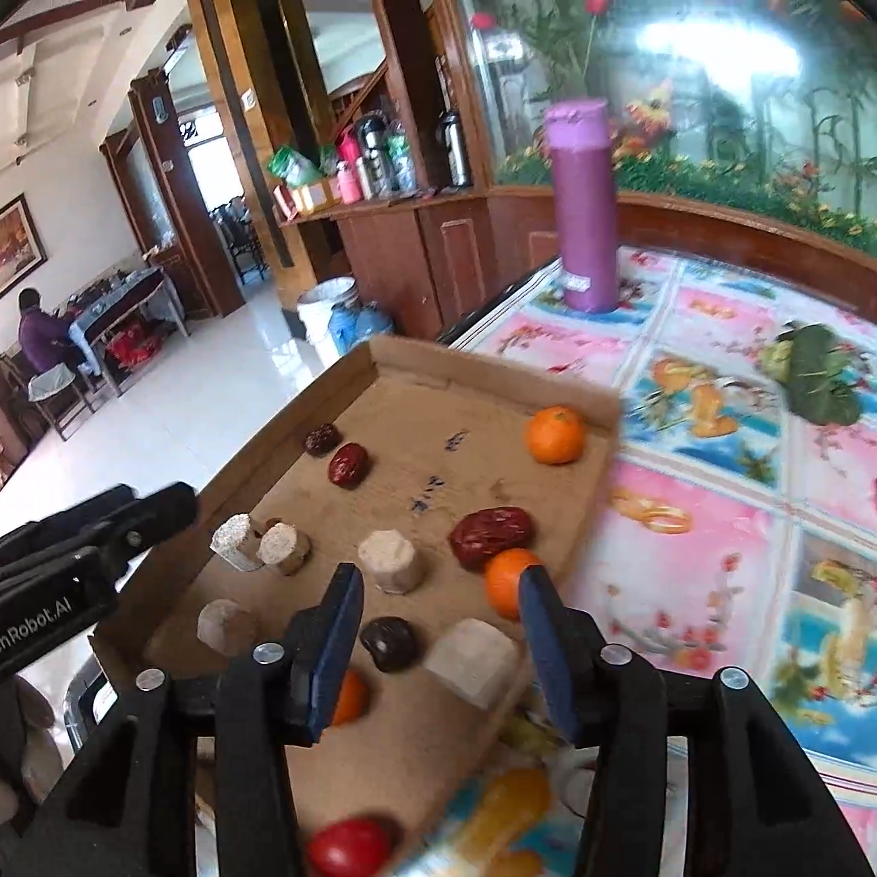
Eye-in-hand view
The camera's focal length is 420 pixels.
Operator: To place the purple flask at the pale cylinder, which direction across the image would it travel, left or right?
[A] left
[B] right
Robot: A
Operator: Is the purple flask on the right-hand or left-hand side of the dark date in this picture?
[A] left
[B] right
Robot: B
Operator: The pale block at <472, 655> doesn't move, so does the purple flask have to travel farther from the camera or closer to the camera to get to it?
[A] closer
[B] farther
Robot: A
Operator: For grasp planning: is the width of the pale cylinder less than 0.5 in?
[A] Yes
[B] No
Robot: B
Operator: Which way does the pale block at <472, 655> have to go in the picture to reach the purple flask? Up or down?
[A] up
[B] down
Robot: A
